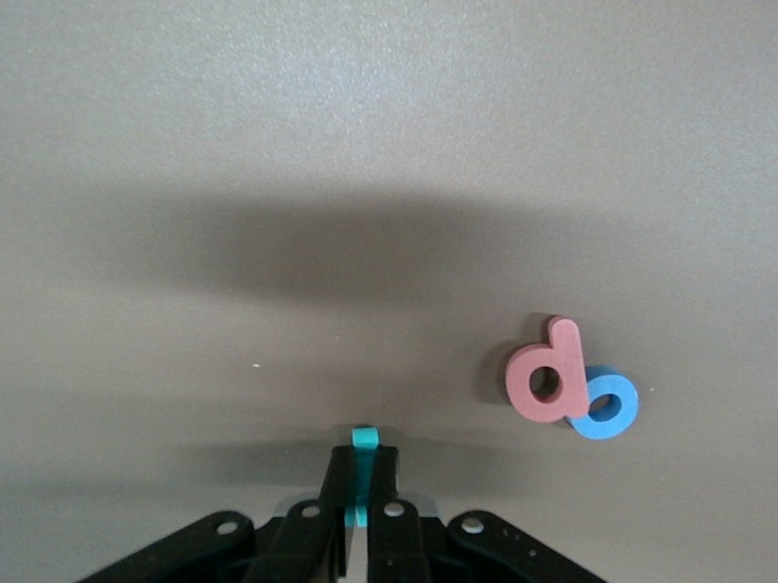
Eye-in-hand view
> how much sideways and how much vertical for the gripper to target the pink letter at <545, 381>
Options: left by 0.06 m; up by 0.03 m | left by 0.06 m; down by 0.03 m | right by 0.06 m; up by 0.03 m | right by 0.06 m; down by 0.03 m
right by 0.06 m; up by 0.03 m
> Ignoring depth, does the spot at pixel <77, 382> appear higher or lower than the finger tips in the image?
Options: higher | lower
higher
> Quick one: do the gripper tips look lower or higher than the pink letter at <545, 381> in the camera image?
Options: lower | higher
lower
